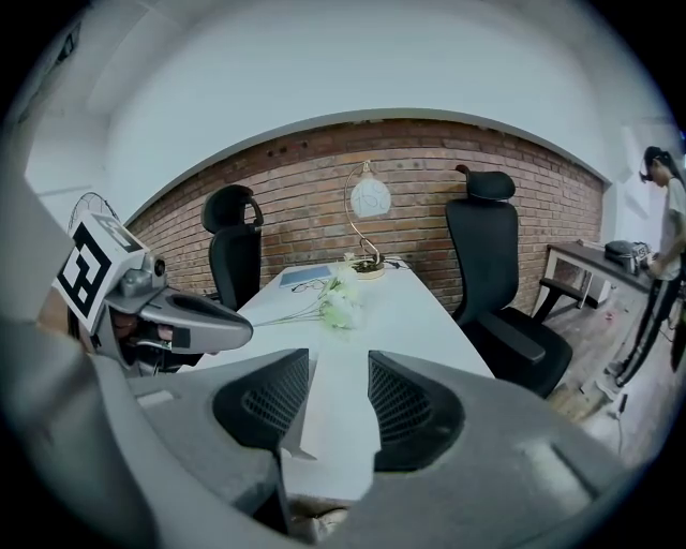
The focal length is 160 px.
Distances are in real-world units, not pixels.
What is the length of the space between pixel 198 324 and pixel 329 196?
0.78 m

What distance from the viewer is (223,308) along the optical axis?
15.3 centimetres

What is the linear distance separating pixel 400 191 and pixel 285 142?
63.8 cm

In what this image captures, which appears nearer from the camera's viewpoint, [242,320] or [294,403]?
[294,403]

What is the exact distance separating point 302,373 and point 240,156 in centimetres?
109.5

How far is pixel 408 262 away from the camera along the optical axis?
82.4 centimetres

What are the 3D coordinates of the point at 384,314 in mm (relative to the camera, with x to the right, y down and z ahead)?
(101, 104, 369)

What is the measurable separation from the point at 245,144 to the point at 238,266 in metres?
0.64

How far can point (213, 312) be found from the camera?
14.1cm

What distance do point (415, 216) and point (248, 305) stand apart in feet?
2.71

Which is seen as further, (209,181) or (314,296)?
(209,181)

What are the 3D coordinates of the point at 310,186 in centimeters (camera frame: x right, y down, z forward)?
(-15.8, -42.6, 75.0)

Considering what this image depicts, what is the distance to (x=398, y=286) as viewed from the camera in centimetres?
48.7

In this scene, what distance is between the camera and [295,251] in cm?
87.0

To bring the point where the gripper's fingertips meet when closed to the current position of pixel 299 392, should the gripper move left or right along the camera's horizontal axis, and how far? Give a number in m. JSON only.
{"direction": "left", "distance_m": 0.020}

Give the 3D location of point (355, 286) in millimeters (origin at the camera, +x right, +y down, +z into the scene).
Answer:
(30, 36, 355)

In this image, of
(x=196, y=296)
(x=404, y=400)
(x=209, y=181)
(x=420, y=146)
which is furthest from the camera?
(x=209, y=181)

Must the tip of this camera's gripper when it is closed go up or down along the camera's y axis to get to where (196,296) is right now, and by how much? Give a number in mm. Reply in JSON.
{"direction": "up", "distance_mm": 25}

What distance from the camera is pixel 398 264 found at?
62.7 cm

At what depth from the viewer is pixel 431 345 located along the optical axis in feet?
0.84

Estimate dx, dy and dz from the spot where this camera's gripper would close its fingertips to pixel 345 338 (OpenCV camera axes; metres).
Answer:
(0.015, 0.085, 0.208)

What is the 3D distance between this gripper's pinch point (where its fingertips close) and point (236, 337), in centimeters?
9.8

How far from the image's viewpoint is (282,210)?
0.80 metres

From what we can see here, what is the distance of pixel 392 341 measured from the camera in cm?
28.6

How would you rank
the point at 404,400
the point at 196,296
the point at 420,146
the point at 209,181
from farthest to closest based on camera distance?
the point at 209,181 > the point at 420,146 > the point at 196,296 > the point at 404,400

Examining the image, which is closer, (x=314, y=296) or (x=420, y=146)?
(x=314, y=296)

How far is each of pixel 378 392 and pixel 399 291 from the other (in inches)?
15.84
